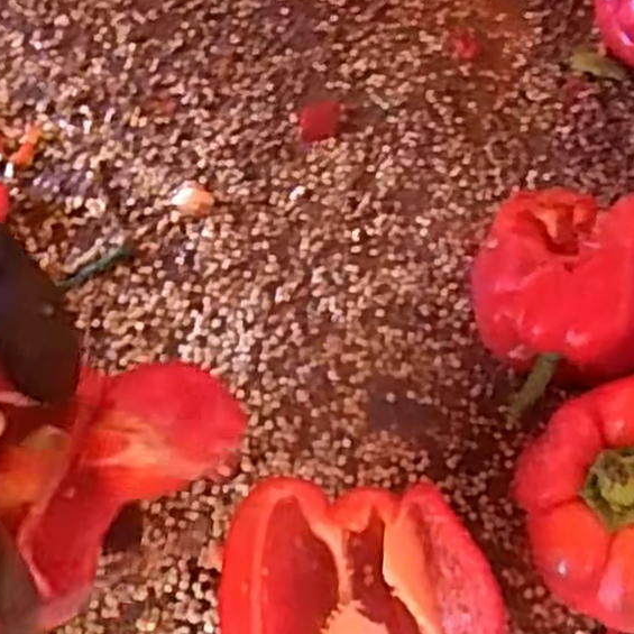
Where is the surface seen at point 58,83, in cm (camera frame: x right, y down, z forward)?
(-14.4, -13.2, 49.9)

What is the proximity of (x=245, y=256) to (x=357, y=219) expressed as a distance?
2.45 inches

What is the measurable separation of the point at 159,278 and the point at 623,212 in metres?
0.234

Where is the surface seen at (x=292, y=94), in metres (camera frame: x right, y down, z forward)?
(-0.014, -0.126, 0.492)

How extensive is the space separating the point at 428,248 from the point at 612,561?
185 mm

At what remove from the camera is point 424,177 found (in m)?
0.474

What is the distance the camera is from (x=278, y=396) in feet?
1.446

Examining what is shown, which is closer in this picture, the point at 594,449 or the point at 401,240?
the point at 594,449

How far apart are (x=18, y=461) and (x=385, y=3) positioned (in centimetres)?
33.3

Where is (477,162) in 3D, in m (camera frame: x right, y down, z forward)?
(0.089, -0.086, 0.476)

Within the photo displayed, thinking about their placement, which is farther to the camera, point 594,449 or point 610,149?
point 610,149

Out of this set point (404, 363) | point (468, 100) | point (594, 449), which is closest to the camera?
point (594, 449)

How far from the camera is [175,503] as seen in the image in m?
0.426

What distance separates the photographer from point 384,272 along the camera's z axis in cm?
45.6

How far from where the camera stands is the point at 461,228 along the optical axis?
46.5 cm

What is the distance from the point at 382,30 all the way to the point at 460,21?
4.8 centimetres

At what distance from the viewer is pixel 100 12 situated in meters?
0.511

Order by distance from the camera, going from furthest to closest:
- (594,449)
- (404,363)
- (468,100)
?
(468,100) → (404,363) → (594,449)

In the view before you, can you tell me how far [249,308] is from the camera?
45.5cm

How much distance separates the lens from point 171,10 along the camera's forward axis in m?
0.510

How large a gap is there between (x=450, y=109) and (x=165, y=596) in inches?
11.56

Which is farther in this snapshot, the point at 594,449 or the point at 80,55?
the point at 80,55

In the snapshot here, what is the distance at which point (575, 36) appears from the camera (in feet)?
1.653
